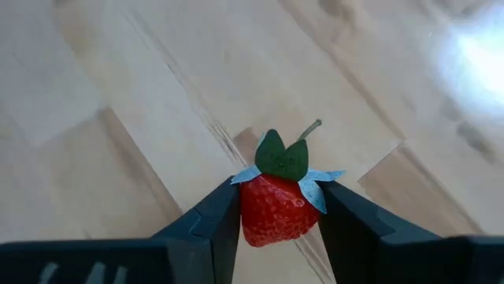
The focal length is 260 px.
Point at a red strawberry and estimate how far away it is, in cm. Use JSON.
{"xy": [280, 215], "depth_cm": 8.6}
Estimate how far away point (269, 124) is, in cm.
14.1
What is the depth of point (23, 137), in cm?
13.3
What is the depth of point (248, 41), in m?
0.15
